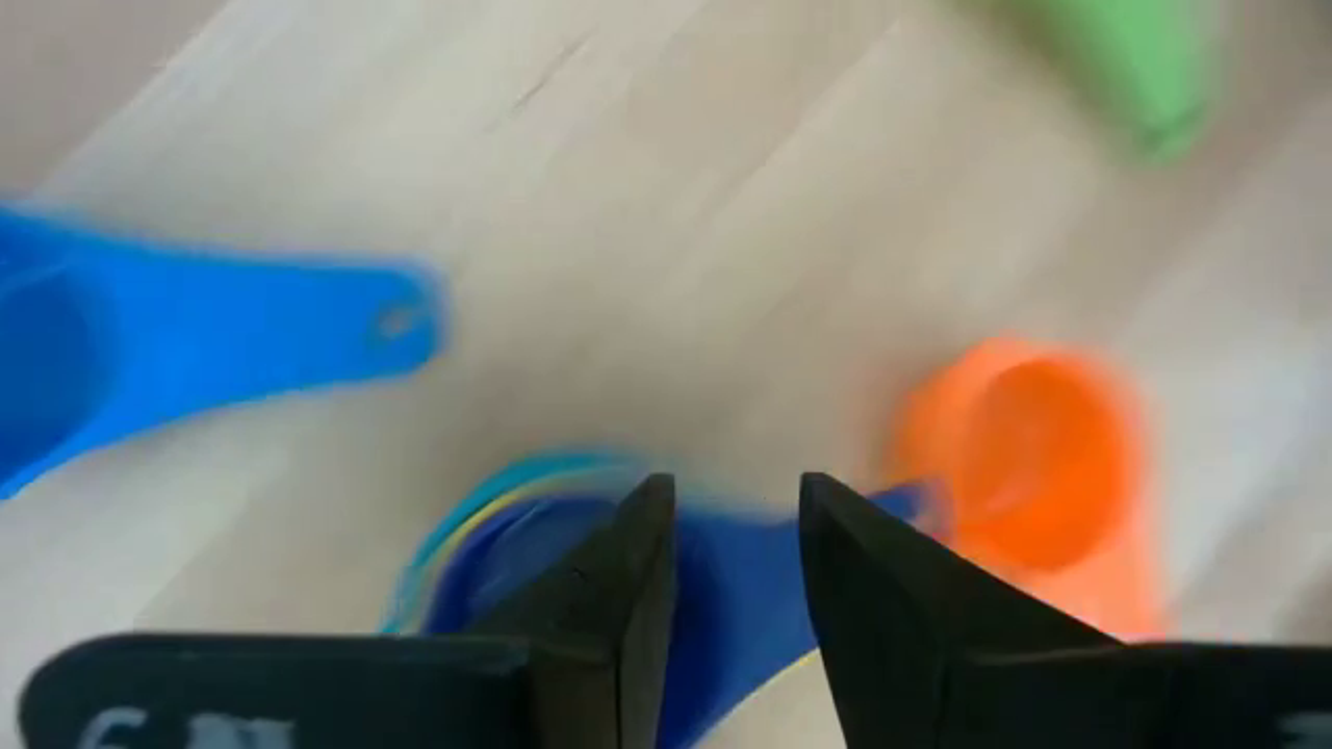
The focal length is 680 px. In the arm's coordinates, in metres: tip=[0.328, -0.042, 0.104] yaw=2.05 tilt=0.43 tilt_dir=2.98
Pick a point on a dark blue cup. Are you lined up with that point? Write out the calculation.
Dark blue cup: pixel (716, 604)
Spot straight below the gripper: (614, 437)
Gap right in the picture ≈ 0.015 m
Gap up in the picture ≈ -0.037 m
Picture right, in the arm's axes = (cos(yaw), sin(yaw)) = (cos(2.05), sin(2.05)) = (-0.461, 0.887)
Picture up, in the arm's axes = (-sin(yaw), cos(yaw)) = (-0.887, -0.461)
Move = gap right × picture right + gap up × picture up = 0.015 × (-0.461, 0.887) + (-0.037) × (-0.887, -0.461) = (0.026, 0.030) m
New position = tip + move = (0.328, -0.042) + (0.026, 0.030) = (0.354, -0.012) m
Distance to move = √(0.026² + 0.030²) = 0.040 m
Lined up (within 0.02 m)? 0.040 ≥ 0.02, so no
